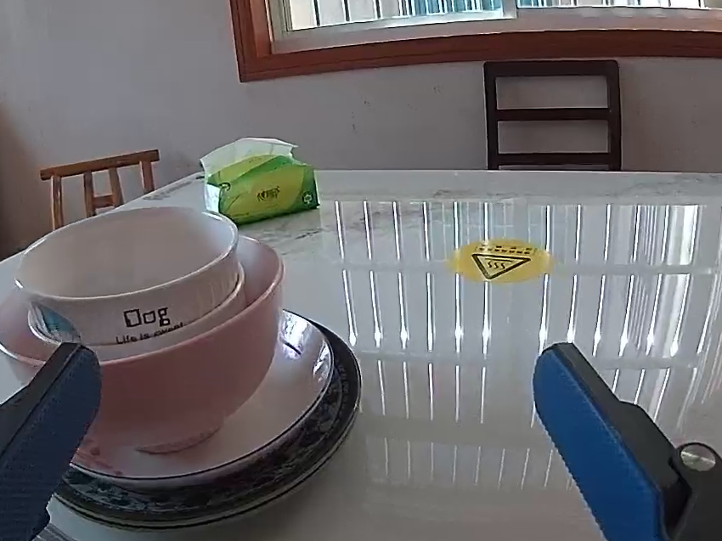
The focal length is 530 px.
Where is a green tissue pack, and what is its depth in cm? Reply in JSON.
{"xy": [256, 181], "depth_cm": 65.1}
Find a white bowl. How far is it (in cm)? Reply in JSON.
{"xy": [152, 257], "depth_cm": 28.3}
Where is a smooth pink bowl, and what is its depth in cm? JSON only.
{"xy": [166, 399], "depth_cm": 19.0}
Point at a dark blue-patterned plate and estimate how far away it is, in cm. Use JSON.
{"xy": [181, 506], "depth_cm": 19.3}
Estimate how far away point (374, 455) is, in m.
0.248
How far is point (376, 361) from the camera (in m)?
0.336
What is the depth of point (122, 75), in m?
1.661
